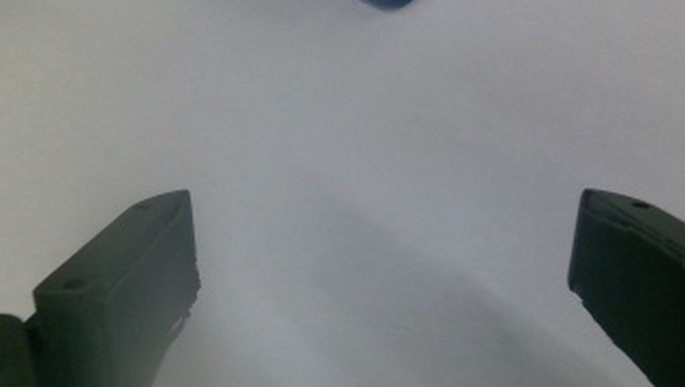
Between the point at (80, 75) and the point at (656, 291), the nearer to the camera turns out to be the point at (656, 291).
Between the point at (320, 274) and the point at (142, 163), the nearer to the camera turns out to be the point at (320, 274).
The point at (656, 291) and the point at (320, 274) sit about 3.7 in from each other.
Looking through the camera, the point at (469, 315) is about 5.3 in away.
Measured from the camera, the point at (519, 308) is 5.3 in away.
